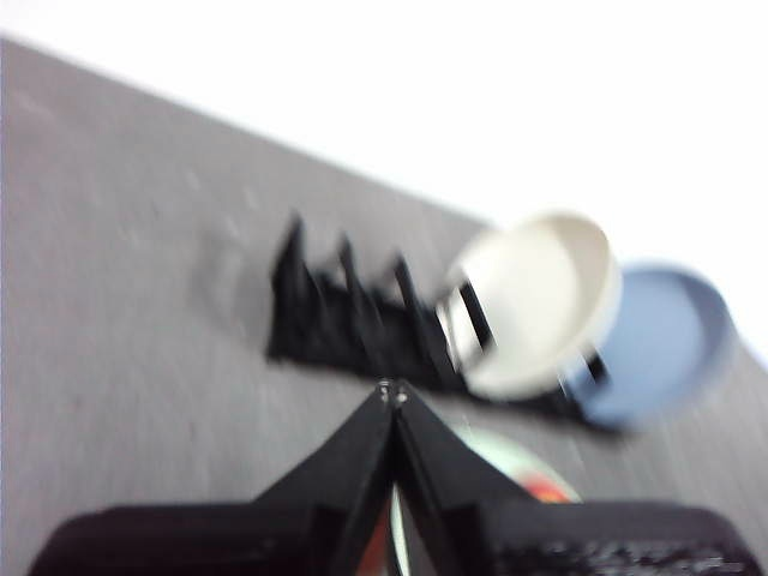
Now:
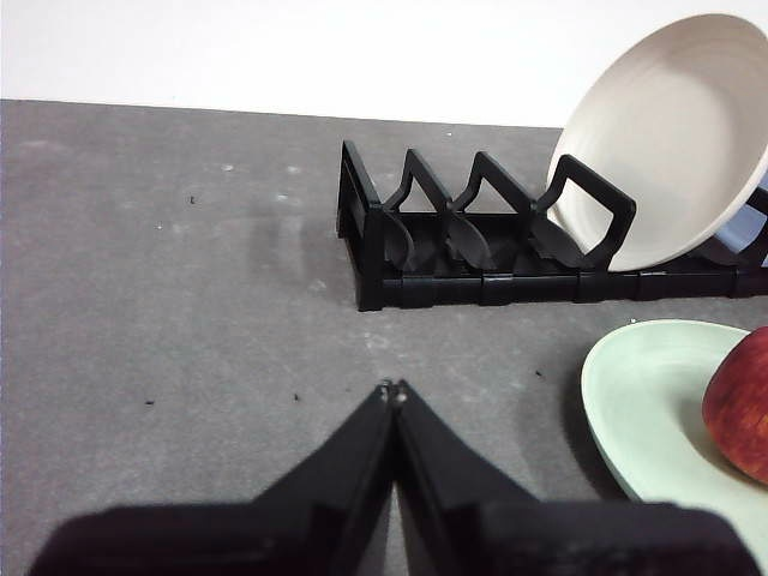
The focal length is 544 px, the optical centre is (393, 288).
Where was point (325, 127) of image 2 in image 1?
[291, 163]
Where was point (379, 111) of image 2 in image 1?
[345, 157]
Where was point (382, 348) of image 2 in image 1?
[271, 400]
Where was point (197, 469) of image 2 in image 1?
[104, 469]
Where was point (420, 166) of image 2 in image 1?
[348, 258]
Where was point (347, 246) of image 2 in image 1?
[272, 295]
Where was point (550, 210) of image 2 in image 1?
[440, 310]
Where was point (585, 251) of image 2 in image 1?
[453, 355]
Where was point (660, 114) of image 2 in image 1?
[539, 272]
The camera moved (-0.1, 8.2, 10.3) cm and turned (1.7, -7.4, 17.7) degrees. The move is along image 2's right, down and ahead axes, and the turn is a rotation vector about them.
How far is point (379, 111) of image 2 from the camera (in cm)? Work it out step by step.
Match in image 1: (345, 157)
Lens distortion: small
Corrected for the turn = (345, 157) rotated by (-1.7, 7.4, -17.7) degrees = (380, 184)
Shift in y = 184 - 111 = 73 px
Pixels from centre = 184 - 288 = -104 px
Depth = (focal length × move down - pixels from centre × move ahead) / shift = (544 × 8.2 - (-104) × 10.3) / 73 = (4460.8 - (-1071.2)) / 73 = 5532 / 73 = 75.8 cm
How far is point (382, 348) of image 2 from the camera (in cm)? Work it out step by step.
Match in image 1: (271, 400)
Lens distortion: small
Corrected for the turn = (271, 400) rotated by (-1.7, 7.4, -17.7) degrees = (383, 436)
Shift in y = 436 - 348 = 88 px
Pixels from centre = 436 - 288 = 148 px
Depth = (focal length × move down - pixels from centre × move ahead) / shift = (544 × 8.2 - 148 × 10.3) / 88 = (4460.8 - 1524.4) / 88 = 2936.4 / 88 = 33.4 cm
